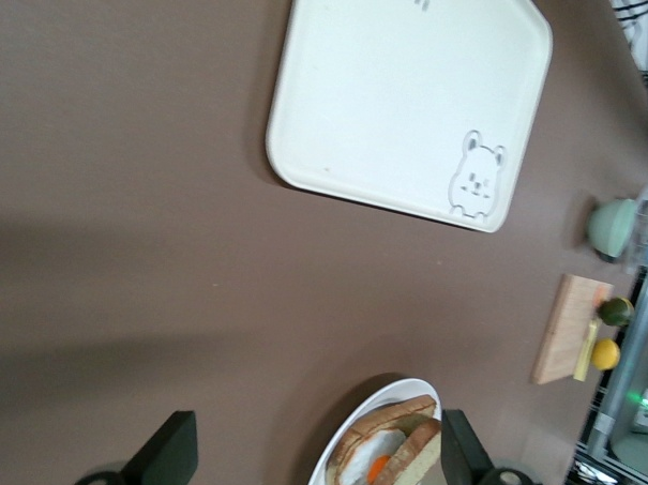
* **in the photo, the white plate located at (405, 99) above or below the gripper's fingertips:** above
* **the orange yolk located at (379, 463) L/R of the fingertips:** right
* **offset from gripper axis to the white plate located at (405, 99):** right 65 mm / up 194 mm
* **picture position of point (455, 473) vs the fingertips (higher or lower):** lower
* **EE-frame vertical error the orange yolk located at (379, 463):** down 182 mm
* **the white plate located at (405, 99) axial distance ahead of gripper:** 239 mm
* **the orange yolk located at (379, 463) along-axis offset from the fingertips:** 271 mm
